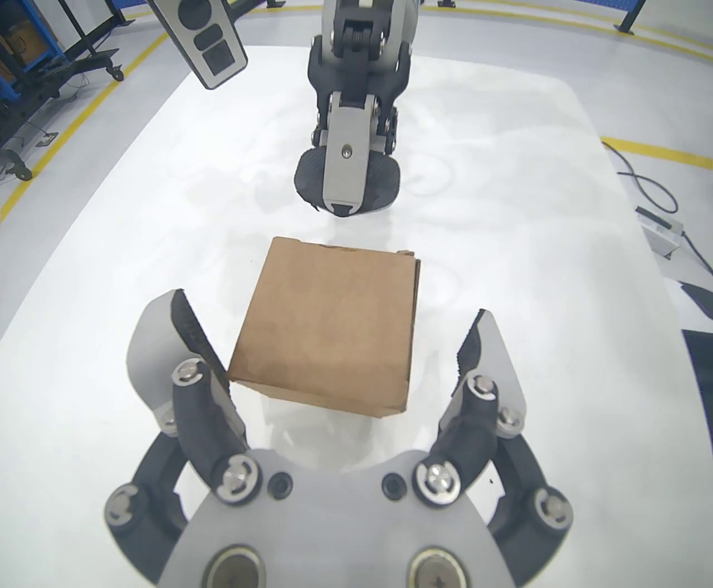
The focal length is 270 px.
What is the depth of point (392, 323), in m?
0.126
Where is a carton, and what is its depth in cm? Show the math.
Position in the image: (327, 327)
Edges: (245, 318), (412, 337)
Apparent span = √((412 - 245)² + (337 - 318)²) = 168 px
True span ≈ 7.9 cm
Distance from the camera = focal length × true span / apparent span = 270 × 7.9 / 168 = 12.7 cm
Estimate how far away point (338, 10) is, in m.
0.105
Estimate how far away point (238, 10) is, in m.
0.145
